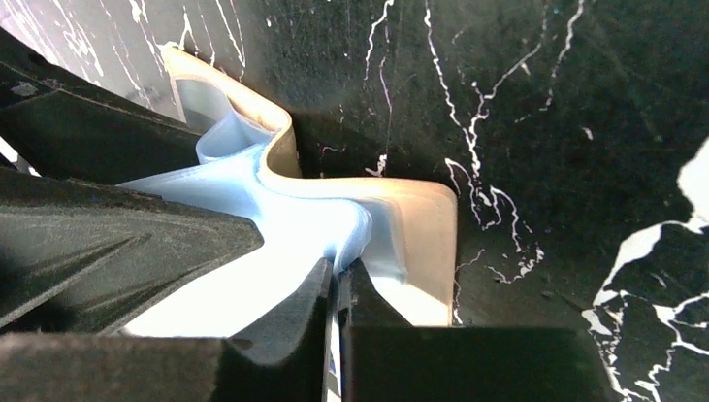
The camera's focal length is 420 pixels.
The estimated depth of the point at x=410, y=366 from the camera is 3.1 centimetres.
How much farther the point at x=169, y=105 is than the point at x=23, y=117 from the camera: 8.0 centimetres.
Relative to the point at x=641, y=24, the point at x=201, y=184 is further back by 7.2 centimetres.
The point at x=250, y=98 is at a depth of 15.0 centimetres.
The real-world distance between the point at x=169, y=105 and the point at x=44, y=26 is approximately 17.6 centimetres.
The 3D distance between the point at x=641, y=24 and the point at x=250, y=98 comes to 11.9 centimetres.
